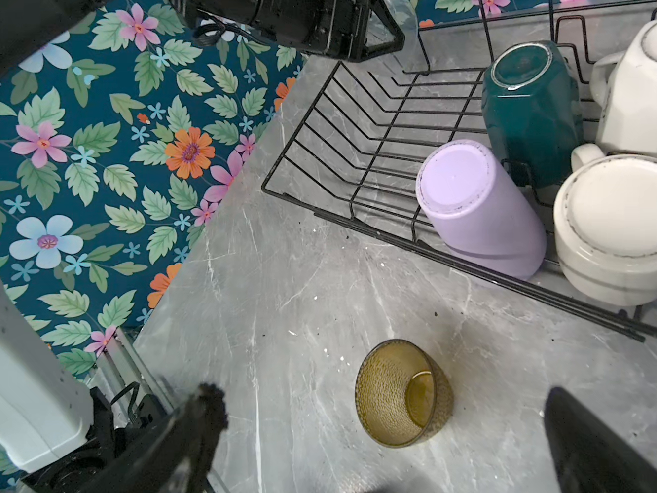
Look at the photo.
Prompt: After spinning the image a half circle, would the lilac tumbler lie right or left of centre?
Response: Left

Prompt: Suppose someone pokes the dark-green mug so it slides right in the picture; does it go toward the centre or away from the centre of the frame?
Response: Away from the centre

